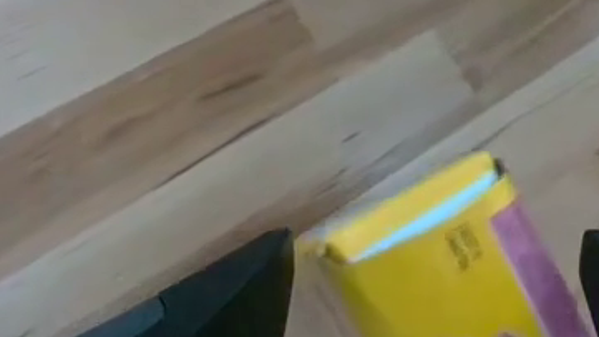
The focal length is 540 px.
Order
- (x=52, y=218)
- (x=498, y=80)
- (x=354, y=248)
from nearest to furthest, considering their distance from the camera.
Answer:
(x=354, y=248)
(x=52, y=218)
(x=498, y=80)

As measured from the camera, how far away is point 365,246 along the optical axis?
0.311 ft

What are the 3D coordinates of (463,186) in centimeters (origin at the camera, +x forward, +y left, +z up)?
(9.7, -3.1, -0.3)

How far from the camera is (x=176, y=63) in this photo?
0.723 ft

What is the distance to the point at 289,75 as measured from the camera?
0.735 feet

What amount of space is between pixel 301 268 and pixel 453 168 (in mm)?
124

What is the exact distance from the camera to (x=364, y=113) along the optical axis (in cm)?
22.5

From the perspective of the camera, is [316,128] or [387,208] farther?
[316,128]

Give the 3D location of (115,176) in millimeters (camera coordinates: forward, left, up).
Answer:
(213, 67, -3)

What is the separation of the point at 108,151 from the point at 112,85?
25 mm

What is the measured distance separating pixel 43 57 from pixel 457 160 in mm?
166

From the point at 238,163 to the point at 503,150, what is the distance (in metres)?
0.115

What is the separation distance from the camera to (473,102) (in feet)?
0.755

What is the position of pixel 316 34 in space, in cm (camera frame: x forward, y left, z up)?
(22.7, -0.8, 5.6)

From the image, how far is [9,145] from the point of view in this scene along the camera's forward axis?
21.1 cm

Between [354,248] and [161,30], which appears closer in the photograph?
[354,248]

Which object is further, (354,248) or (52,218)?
(52,218)

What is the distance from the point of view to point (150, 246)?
21.1 cm

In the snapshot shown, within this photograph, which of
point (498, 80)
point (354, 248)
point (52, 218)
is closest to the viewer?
point (354, 248)

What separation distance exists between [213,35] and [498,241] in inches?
6.36

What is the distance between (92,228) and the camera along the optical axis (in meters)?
0.210

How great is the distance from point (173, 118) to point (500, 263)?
155 millimetres

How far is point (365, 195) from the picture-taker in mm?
221
